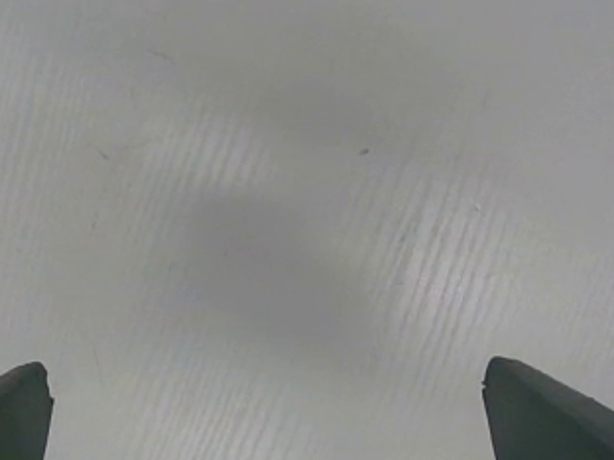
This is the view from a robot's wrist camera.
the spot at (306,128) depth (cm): 29.1
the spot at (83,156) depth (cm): 29.0
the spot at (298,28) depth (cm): 28.8
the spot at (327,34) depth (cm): 28.9
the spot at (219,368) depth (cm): 29.7
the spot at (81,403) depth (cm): 29.7
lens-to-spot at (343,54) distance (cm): 29.0
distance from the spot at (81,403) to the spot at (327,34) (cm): 17.1
